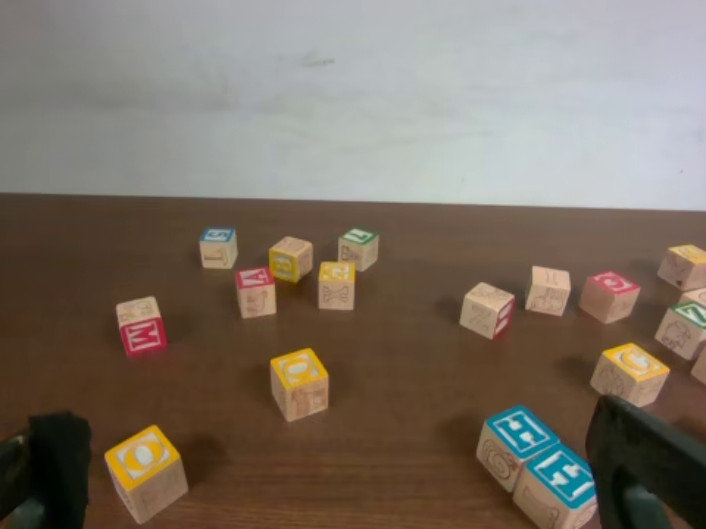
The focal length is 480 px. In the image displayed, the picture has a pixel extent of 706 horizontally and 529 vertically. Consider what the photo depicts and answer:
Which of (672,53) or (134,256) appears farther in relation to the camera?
(672,53)

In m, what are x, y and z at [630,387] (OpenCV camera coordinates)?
(0.182, 0.081, 0.323)

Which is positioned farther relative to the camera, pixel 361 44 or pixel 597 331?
pixel 361 44

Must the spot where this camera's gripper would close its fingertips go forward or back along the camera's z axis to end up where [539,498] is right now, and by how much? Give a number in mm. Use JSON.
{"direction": "forward", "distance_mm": 158}

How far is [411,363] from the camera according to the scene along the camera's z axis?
14.37 inches

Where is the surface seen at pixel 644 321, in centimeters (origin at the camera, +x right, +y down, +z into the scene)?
(25.1, 4.9, 42.4)

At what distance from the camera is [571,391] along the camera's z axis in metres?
0.347

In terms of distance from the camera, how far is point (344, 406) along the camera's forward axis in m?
0.325

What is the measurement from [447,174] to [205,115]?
30.9cm

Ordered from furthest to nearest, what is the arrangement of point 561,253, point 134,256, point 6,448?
point 561,253 > point 134,256 > point 6,448

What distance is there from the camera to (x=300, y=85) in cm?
55.5

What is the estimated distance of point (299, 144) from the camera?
0.591 m

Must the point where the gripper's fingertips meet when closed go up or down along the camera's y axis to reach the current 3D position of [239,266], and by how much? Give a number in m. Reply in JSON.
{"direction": "up", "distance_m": 0.032}

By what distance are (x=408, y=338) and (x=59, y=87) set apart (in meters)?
0.515

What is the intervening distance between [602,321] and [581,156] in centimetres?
26.2

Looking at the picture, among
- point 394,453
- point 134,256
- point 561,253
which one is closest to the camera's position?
point 394,453

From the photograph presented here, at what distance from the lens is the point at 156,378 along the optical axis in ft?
1.110

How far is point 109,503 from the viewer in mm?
254

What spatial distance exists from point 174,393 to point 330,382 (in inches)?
4.32

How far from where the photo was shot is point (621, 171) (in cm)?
60.8

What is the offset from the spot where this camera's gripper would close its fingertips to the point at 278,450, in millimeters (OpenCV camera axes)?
(-39, 81, 196)

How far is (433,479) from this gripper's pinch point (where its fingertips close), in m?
0.213

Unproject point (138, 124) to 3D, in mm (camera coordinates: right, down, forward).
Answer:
(-267, -175, 579)

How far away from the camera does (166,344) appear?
371 millimetres

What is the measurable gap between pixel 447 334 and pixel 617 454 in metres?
0.315

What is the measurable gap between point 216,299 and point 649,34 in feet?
1.746

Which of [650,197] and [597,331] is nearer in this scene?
[597,331]
